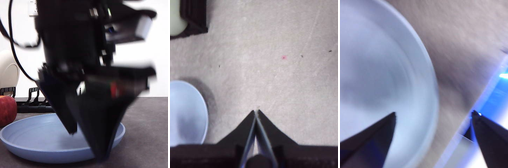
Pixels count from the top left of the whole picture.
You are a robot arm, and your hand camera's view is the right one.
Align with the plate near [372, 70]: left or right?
That's left.
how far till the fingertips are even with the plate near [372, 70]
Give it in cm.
Still 5 cm.
